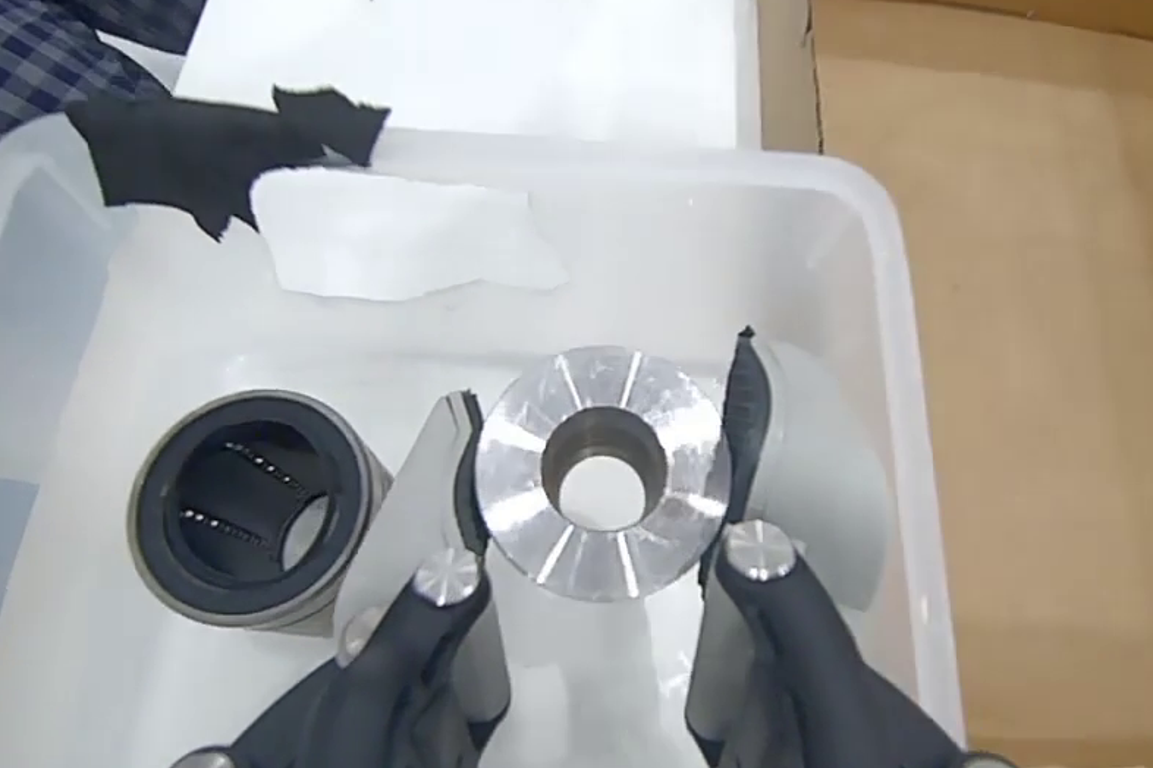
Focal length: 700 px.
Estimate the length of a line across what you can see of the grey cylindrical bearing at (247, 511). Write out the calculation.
True size ~ 5.1 cm
Edge pixels: (195, 620), (304, 396)
Size in the image = sqrt((304 - 195)**2 + (620 - 396)**2) = 249 px
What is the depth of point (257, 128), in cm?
14.6
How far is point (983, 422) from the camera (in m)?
0.242
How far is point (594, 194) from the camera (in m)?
0.160
